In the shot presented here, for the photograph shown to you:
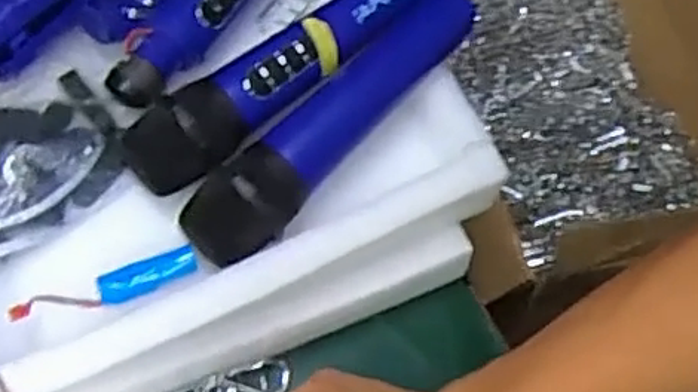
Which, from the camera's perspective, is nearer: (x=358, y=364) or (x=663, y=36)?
(x=358, y=364)

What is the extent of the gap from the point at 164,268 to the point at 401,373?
0.494 feet

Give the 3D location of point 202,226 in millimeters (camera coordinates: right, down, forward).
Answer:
(-75, 16, 447)

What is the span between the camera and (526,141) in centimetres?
100.5

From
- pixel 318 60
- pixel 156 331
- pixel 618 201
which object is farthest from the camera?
pixel 618 201

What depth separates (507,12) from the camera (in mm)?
1071

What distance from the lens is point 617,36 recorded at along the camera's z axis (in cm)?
106.1

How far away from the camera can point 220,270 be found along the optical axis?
44.0 cm

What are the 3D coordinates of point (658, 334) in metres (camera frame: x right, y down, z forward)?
(0.137, 0.061, 0.385)

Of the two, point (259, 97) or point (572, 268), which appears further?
point (572, 268)

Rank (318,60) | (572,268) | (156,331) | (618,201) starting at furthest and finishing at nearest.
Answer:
(618,201)
(572,268)
(318,60)
(156,331)

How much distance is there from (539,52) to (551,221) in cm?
25.5

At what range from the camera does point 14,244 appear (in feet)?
1.470

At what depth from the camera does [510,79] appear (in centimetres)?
103.8

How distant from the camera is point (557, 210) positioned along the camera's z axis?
951mm

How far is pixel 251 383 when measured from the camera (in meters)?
0.494

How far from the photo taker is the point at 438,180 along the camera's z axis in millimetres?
470

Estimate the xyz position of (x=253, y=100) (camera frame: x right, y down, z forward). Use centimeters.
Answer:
(-5.1, -5.1, 45.9)

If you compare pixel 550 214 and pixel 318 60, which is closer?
pixel 318 60

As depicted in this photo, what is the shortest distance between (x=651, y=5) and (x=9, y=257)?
76.4 cm

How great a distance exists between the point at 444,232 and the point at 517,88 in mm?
572

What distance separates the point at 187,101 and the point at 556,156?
626 millimetres

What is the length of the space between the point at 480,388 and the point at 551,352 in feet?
0.131
